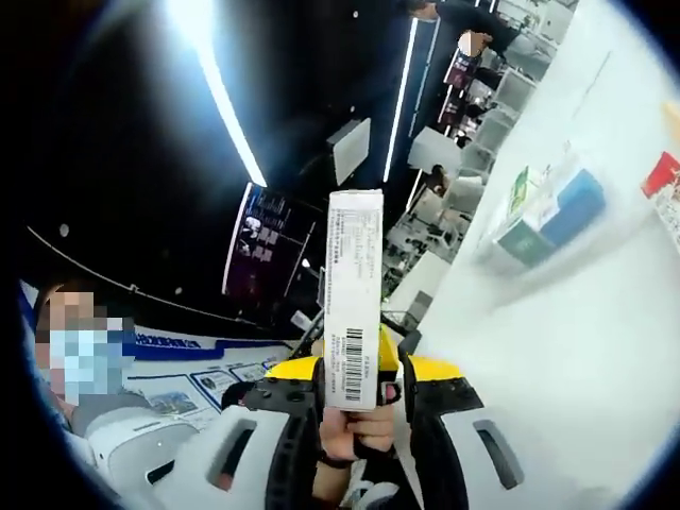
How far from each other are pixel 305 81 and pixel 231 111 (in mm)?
1215

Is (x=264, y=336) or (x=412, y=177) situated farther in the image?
(x=412, y=177)

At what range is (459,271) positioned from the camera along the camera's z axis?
0.555 meters

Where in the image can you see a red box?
(661, 175)

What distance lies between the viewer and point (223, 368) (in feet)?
6.230

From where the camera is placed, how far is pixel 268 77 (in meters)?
1.533

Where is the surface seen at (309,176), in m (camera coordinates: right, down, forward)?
(-0.801, -1.234, 3.156)

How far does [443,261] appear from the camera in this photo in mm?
2093

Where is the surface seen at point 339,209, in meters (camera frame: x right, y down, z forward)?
(-0.012, -0.024, 0.110)

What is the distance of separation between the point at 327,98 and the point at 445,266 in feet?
8.298

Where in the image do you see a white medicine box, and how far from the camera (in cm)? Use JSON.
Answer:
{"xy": [354, 287], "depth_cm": 10.5}

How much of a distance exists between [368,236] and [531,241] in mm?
200

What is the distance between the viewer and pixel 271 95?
1724 mm

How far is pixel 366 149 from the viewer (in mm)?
3612

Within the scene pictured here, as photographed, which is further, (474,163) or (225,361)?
(474,163)

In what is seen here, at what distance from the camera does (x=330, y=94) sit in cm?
234.9

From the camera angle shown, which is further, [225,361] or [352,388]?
[225,361]

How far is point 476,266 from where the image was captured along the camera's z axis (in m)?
0.282

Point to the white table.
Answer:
[553,361]

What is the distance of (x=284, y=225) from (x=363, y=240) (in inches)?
33.06
